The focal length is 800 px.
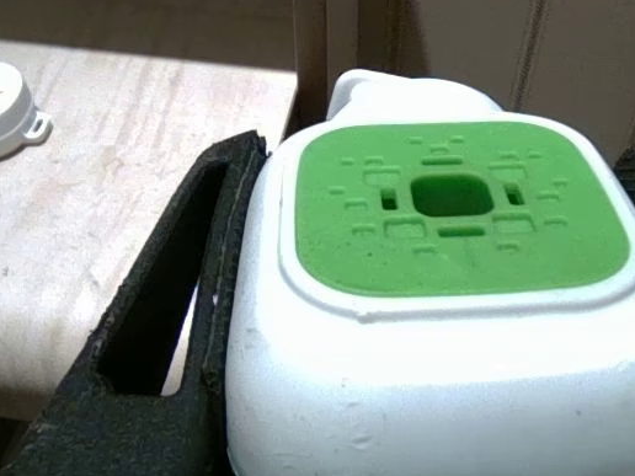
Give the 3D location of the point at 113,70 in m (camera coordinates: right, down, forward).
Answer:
(-0.114, -0.095, 0.455)

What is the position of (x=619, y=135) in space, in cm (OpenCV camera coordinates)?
(26.8, -9.0, 68.5)

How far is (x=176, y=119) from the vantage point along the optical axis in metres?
0.428

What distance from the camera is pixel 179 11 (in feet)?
1.614

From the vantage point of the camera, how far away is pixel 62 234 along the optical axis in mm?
381

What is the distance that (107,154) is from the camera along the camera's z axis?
41.4cm

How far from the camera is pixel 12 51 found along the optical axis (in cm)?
47.3

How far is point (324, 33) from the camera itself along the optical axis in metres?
0.397

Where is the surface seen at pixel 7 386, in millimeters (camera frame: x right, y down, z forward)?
(-131, 63, 352)

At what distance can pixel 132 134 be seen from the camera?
42.2 cm

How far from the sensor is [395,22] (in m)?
0.624

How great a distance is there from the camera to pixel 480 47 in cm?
63.2
